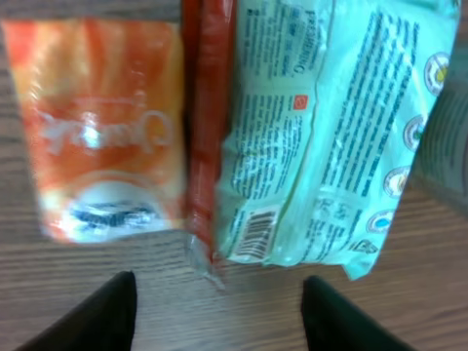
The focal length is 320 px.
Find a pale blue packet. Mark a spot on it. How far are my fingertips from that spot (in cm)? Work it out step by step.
Where the fingertips would meet: at (221, 290), depth ≈ 9.5 cm
Pale blue packet: at (340, 62), depth ≈ 10.1 cm
Forward = object depth - fingertip depth = 10.1 - 9.5 = 0.6 cm
Right of the fingertips ≈ 3.8 cm
Down from the fingertips ≈ -7.1 cm
Total distance = √(forward² + right² + down²) = √(0.6² + 3.8² + (-7.1)²) = 8.1 cm
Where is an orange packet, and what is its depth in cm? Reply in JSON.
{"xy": [98, 67], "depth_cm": 9.5}
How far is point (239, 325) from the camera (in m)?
0.17
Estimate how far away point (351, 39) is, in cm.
9.9
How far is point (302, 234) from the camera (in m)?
0.13
